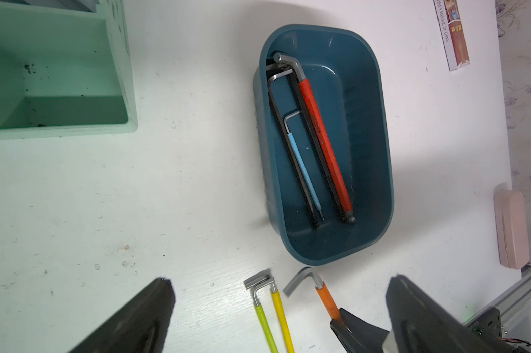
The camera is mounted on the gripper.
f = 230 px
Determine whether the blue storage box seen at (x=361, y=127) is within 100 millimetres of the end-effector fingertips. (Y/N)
N

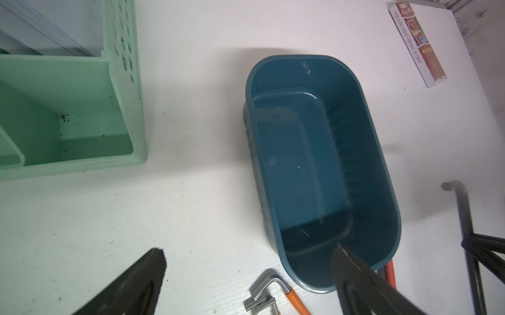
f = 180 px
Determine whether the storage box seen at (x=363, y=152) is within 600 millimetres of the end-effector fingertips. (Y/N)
Y

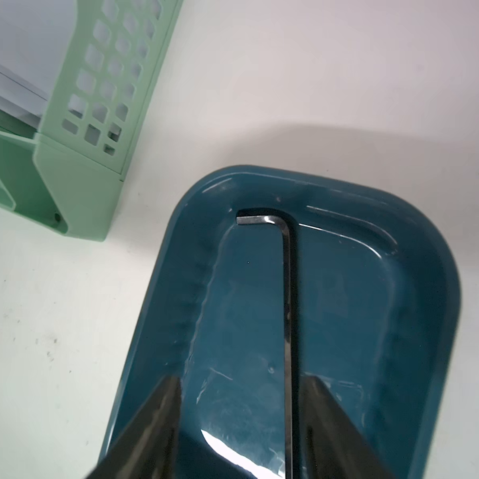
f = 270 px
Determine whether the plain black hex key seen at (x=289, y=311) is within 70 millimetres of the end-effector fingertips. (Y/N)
N

